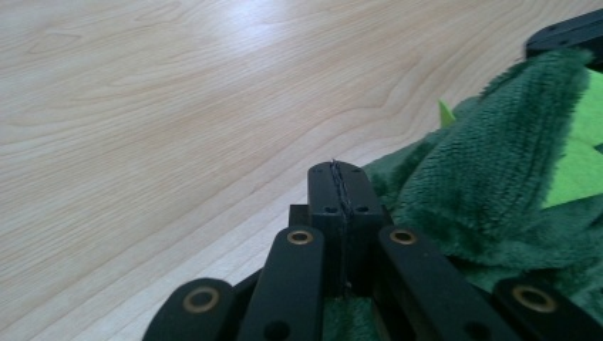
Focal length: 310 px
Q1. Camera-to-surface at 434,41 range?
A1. 24.9 centimeters.

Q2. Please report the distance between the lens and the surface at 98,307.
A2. 13.6 centimeters.

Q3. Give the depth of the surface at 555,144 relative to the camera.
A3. 8.6 centimeters.

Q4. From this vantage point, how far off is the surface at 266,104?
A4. 20.0 centimeters.

